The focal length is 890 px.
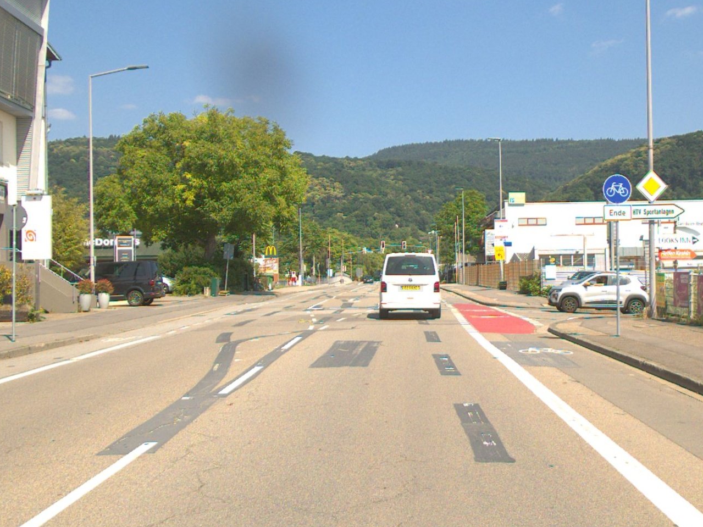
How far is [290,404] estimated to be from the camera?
10411mm

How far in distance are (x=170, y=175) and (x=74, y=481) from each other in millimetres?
49868

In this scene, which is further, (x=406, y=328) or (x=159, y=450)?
(x=406, y=328)

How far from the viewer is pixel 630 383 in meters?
12.1

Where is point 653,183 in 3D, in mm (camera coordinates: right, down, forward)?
(7841, -1992, 22510)

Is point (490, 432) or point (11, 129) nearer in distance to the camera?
point (490, 432)

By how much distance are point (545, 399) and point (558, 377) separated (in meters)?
2.28

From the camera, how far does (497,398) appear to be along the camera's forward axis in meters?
10.7

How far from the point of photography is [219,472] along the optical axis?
691 centimetres

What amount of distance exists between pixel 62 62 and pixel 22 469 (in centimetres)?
3810

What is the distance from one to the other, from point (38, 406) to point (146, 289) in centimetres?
2985

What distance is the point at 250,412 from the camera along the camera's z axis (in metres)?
9.83

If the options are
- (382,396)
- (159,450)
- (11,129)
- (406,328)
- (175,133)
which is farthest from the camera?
(175,133)

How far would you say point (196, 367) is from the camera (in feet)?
48.7

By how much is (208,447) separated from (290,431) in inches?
36.5

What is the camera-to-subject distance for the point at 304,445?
784cm

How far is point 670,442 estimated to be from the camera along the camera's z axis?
784cm

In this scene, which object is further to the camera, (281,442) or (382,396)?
(382,396)

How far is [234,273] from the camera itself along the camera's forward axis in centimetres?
6056

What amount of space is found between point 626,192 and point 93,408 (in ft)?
39.4

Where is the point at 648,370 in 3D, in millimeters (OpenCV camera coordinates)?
(4592, 1574, 13459)

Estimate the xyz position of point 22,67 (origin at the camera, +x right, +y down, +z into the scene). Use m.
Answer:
(-13.29, -7.54, 37.04)

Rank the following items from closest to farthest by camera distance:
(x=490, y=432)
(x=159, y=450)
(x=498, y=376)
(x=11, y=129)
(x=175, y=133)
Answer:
(x=159, y=450), (x=490, y=432), (x=498, y=376), (x=11, y=129), (x=175, y=133)
